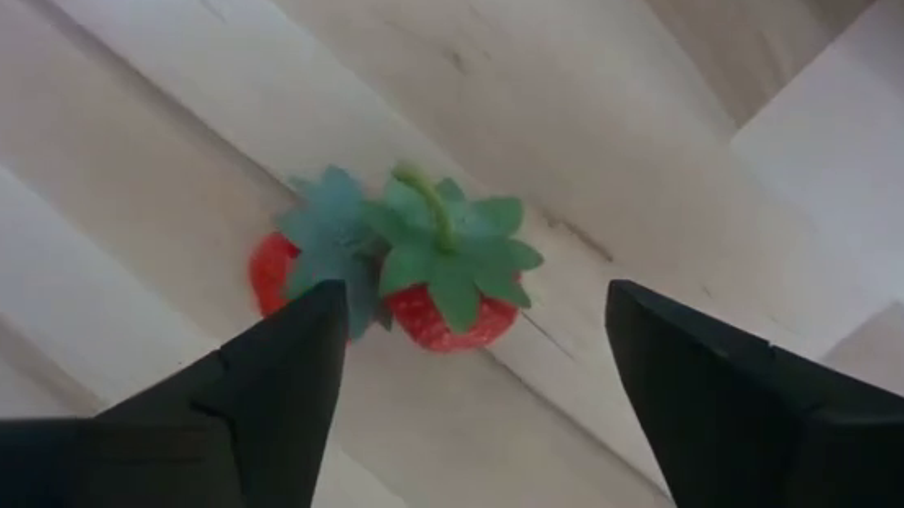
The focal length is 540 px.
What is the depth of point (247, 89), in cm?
13.8
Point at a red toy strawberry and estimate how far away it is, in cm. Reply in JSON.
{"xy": [455, 260], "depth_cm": 11.3}
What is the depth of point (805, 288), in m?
0.126
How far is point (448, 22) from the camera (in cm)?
12.6
